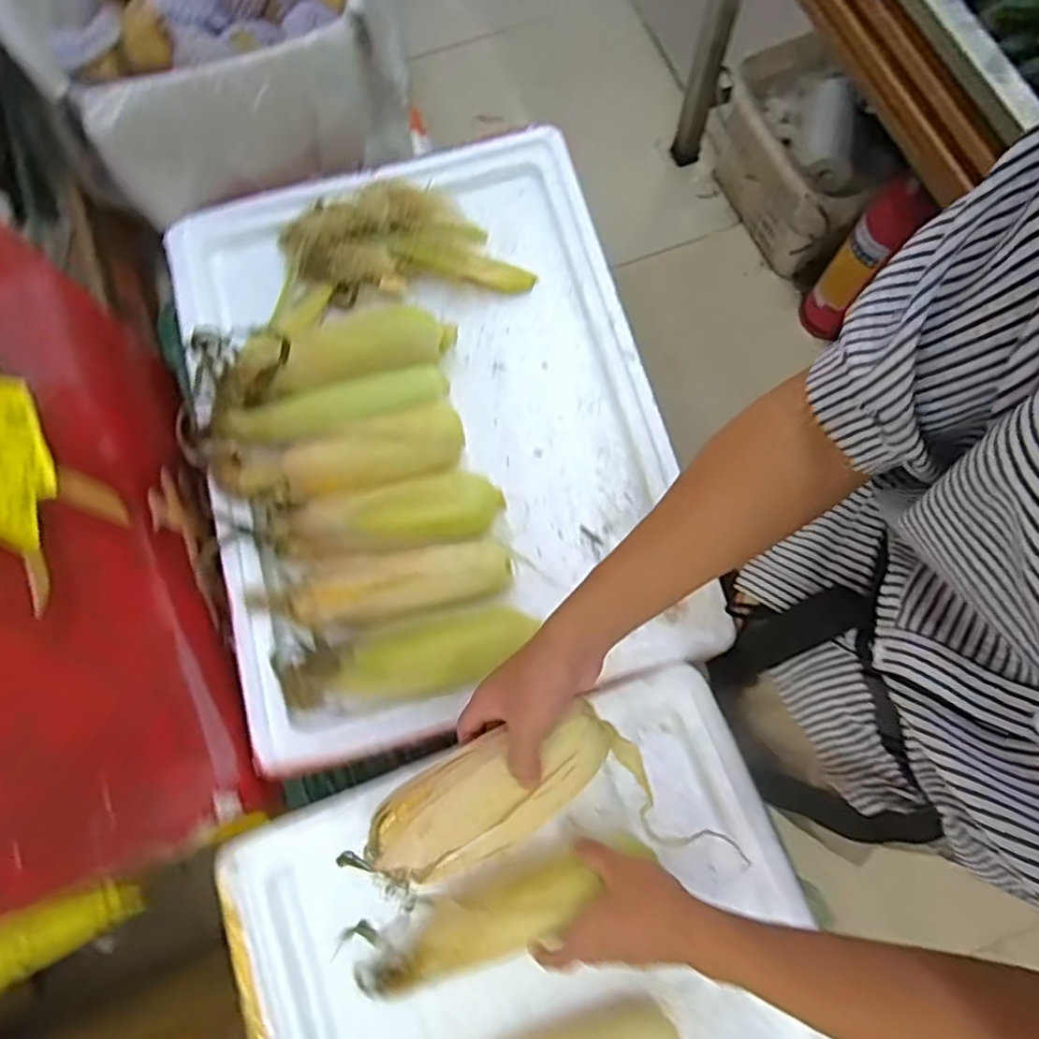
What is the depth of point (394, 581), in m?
0.596
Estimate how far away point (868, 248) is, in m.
1.266
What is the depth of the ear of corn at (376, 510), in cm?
64.0
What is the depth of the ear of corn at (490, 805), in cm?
48.0
